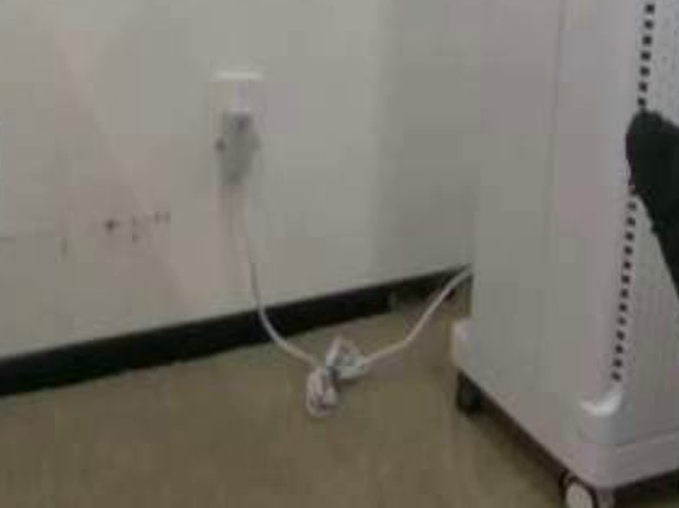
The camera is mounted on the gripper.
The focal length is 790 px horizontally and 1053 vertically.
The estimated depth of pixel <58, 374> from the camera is 127.3 cm.
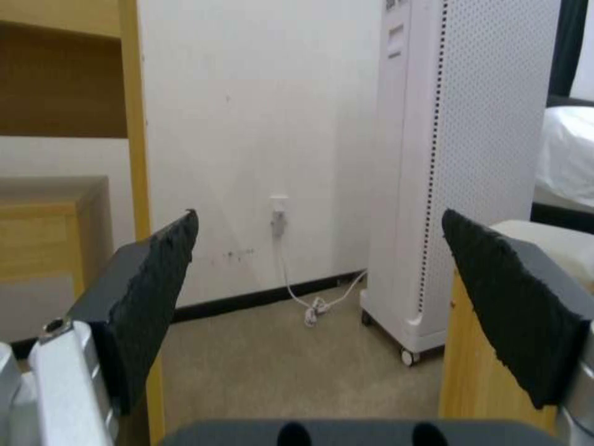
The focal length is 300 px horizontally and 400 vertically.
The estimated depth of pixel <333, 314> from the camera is 134.5 cm.
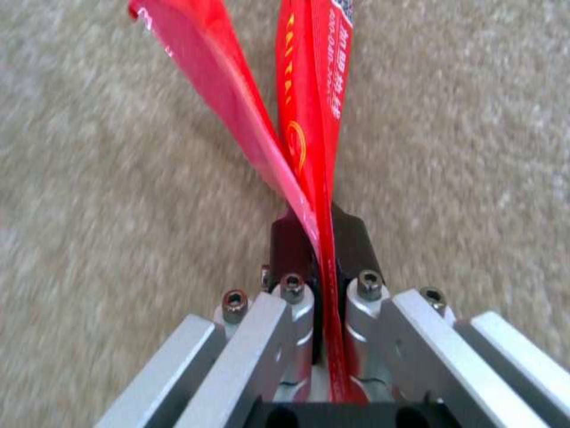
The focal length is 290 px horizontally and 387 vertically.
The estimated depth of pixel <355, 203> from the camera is 14.0 cm.
